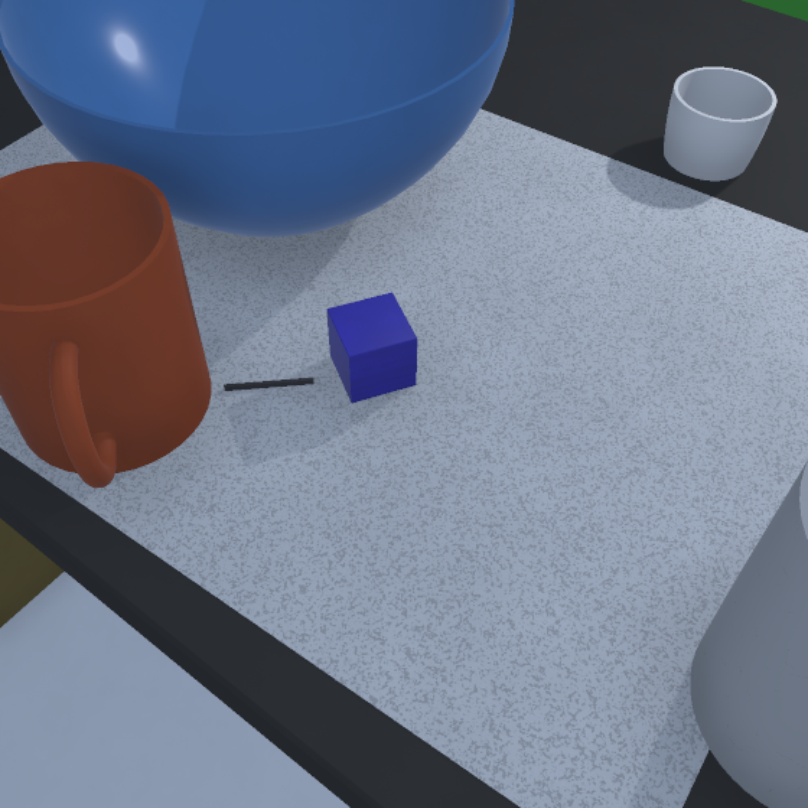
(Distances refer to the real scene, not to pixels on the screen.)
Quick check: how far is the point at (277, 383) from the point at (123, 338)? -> 99 millimetres
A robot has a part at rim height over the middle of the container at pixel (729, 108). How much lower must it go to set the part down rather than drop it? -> 39 millimetres
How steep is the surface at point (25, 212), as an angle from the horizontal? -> 90 degrees
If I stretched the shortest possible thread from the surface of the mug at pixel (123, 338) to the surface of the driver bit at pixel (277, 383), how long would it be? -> 6 millimetres
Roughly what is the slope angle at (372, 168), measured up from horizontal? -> 75 degrees
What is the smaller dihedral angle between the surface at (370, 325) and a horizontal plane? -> 0 degrees
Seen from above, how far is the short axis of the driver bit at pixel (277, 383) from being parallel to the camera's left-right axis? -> 83 degrees
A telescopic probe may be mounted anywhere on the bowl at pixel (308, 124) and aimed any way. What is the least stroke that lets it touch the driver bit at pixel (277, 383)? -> 75 millimetres
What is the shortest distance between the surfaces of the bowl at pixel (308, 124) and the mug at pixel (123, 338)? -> 10 millimetres
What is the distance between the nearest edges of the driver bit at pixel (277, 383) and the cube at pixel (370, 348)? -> 12 millimetres
